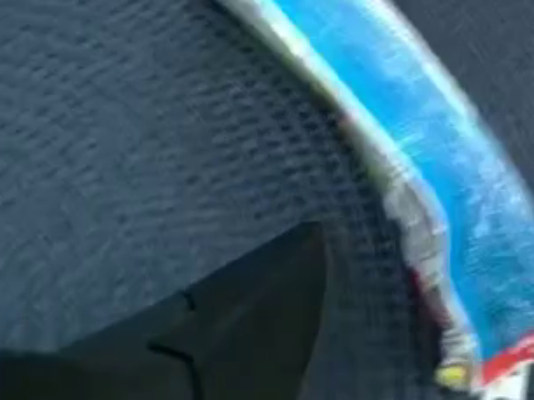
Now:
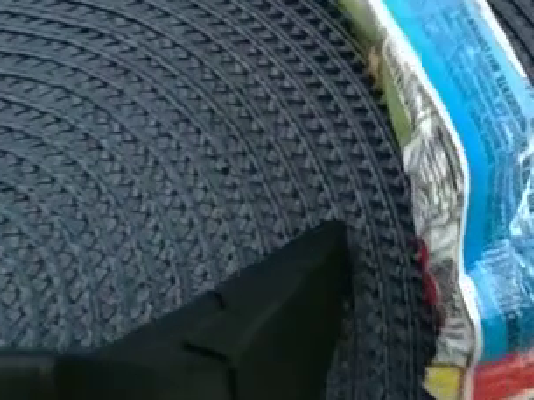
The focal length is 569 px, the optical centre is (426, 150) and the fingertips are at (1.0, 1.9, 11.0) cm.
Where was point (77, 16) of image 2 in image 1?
[48, 41]
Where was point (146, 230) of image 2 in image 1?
[121, 234]
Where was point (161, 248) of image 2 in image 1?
[137, 249]
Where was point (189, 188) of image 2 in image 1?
[159, 197]
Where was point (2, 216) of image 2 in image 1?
out of view
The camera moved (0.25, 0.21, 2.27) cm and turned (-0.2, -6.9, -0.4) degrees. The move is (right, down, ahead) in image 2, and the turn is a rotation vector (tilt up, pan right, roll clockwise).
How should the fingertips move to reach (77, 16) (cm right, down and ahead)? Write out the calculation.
Same point in image 1: (48, 41)
Lens distortion: small
Without the rotation = (48, 41) rotated by (0.2, 6.9, 0.4) degrees = (140, 44)
Parallax in x = 140 − 77 = 63 px
Pixels from centre = 140 − 426 = -286 px
Depth = (focal length × move right − pixels from centre × move ahead) / parallax = (569 × 0.25 − (-286) × 2.27) / 63 = (142.25 − (-649.22)) / 63 = 791.47 / 63 = 12.6 cm
Right of the camera = (x − centre x) × depth / focal length = (77 − 426) × 12.6 / 569 = -7.7 cm
Down from the camera = (y − centre y) × depth / focal length = (16 − 150) × 12.6 / 569 = -3.0 cm
From the fingertips = (right, down, depth) − fingertips = (-7.7, -3.0, 12.6) − (1.0, 1.9, 11.0) = (-8.7, -4.9, 1.6) cm
Between the fingers? no
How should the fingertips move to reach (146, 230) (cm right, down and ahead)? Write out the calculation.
Same point in image 1: (121, 234)
Lens distortion: small
Without the rotation = (121, 234) rotated by (0.2, 6.9, 0.4) degrees = (204, 226)
Parallax in x = 204 − 146 = 58 px
Pixels from centre = 204 − 426 = -222 px
Depth = (focal length × move right − pixels from centre × move ahead) / parallax = (569 × 0.25 − (-222) × 2.27) / 58 = (142.25 − (-503.94)) / 58 = 646.19 / 58 = 11.1 cm
Right of the camera = (x − centre x) × depth / focal length = (146 − 426) × 11.1 / 569 = -5.5 cm
Down from the camera = (y − centre y) × depth / focal length = (230 − 150) × 11.1 / 569 = 1.6 cm
From the fingertips = (right, down, depth) − fingertips = (-5.5, 1.6, 11.1) − (1.0, 1.9, 11.0) = (-6.5, -0.3, 0.1) cm
Between the fingers? no
